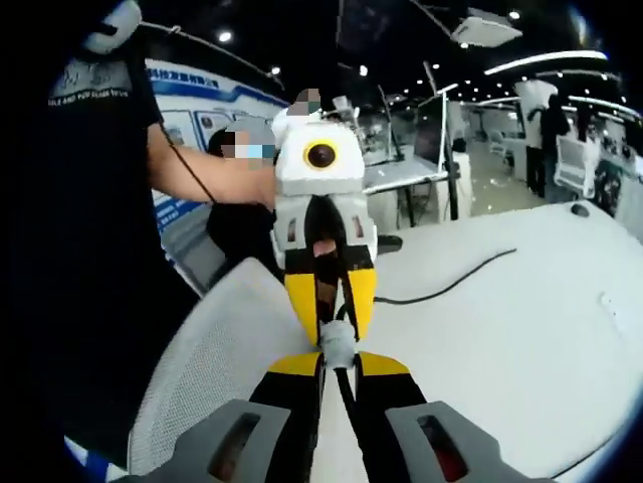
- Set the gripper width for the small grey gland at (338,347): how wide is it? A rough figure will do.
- 2 cm.
